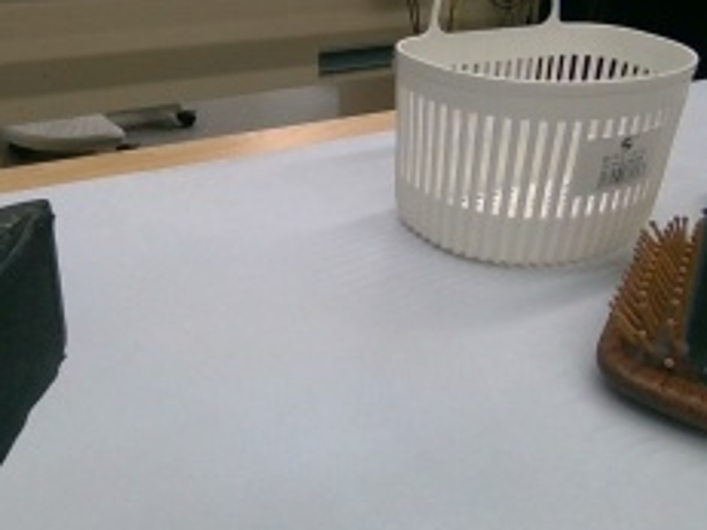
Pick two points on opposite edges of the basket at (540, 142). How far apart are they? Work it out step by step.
Physical size ≈ 14.3 cm
Opposite edges: (396, 66), (669, 149)
Size in pixels = √((669 - 396)² + (149 - 66)²) = 285 px
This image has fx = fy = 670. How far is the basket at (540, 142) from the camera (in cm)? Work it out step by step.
Depth = focal length · physical size / size in pixels = 670 · 14.3 / 285 = 33.6 cm
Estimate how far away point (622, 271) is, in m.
0.341
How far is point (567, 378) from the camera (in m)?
0.267
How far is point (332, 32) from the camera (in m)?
1.650
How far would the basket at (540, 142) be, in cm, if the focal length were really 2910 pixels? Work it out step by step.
Depth = focal length · physical size / size in pixels = 2910 · 14.3 / 285 = 146.0 cm
